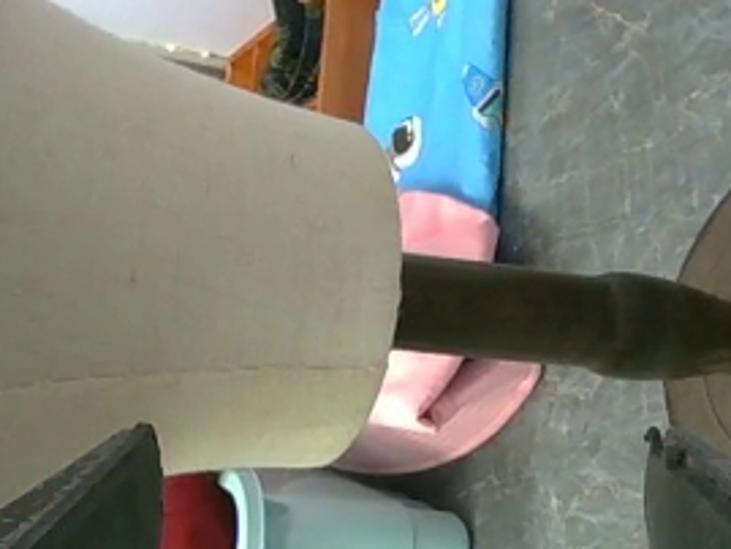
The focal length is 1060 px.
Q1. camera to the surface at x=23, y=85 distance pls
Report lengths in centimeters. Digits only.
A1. 20.9

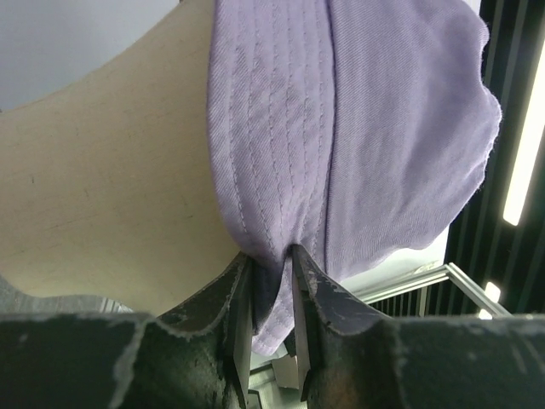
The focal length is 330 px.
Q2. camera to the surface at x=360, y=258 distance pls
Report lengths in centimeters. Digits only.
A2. 18.0

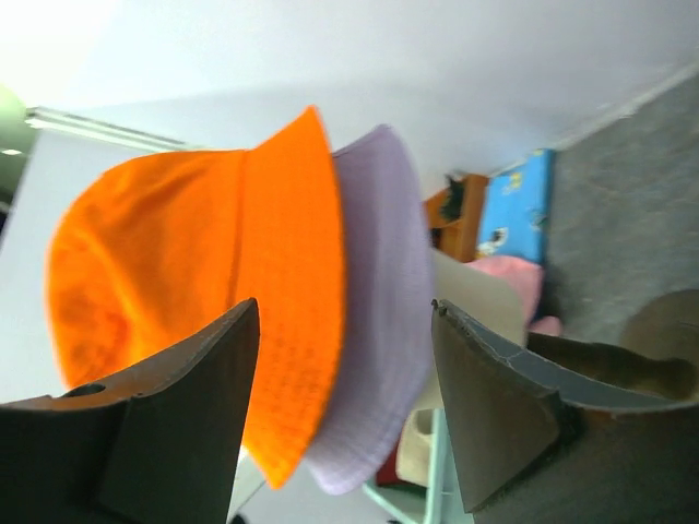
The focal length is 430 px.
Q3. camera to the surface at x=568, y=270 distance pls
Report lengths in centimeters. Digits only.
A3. 54.8

